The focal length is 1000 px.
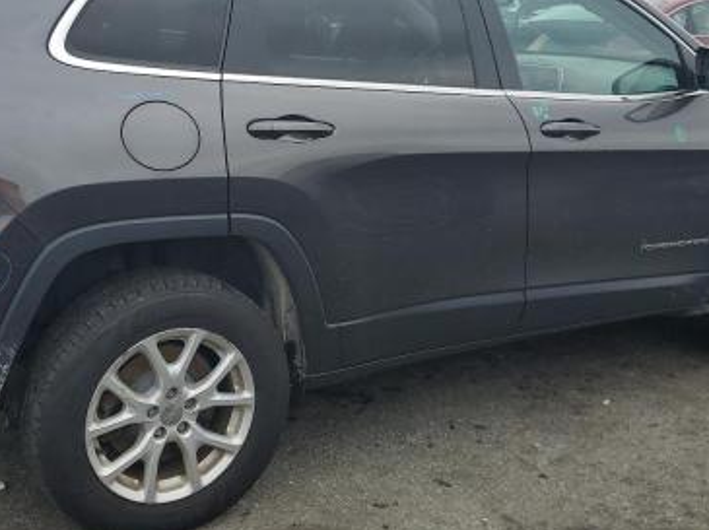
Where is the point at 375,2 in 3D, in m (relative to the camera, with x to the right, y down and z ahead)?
(0.07, -0.84, 3.15)

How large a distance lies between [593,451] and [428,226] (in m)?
1.03

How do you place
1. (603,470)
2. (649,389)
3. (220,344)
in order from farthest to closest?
1. (649,389)
2. (603,470)
3. (220,344)

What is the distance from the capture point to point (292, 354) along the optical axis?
3218mm

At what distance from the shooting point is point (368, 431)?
3.64m

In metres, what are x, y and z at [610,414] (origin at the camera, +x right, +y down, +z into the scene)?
(0.97, 0.56, 3.85)

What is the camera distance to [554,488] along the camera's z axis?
327 centimetres

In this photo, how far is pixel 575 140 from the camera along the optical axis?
11.5ft

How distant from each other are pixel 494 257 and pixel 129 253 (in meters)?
1.25

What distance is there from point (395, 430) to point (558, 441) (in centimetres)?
58

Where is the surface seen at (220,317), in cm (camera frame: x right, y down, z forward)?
(-38, 15, 282)

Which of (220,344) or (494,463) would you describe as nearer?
(220,344)

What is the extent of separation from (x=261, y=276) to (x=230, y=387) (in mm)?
373

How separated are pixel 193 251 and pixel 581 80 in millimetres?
1607

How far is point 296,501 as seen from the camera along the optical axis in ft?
10.3

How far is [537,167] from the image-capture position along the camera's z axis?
11.2 feet

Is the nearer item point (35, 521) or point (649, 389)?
point (35, 521)

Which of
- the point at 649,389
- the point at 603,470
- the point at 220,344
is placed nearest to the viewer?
the point at 220,344

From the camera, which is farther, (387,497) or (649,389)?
(649,389)

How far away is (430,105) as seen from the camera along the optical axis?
3.17m

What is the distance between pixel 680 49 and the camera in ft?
12.9

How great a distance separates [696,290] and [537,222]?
0.95 m

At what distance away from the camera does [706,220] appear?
3950mm
